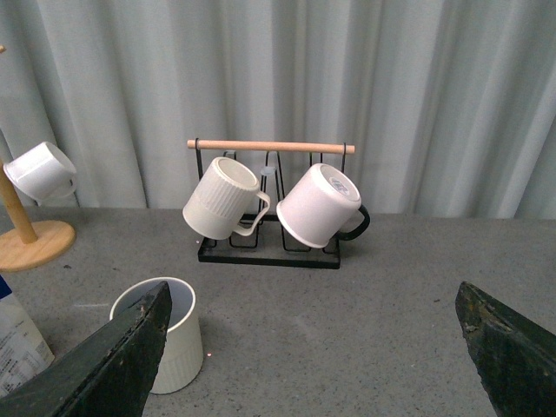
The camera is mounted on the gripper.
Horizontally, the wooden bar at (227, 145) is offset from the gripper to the left.
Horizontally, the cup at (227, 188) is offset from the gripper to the left.
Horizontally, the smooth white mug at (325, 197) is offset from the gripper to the right.
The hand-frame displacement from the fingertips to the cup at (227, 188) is 7.8 cm to the left, 13.4 cm down and 33.9 cm forward.
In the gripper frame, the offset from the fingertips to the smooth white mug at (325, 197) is 5.1 cm to the right, 13.7 cm down and 32.1 cm forward.
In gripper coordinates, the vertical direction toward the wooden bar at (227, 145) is down.
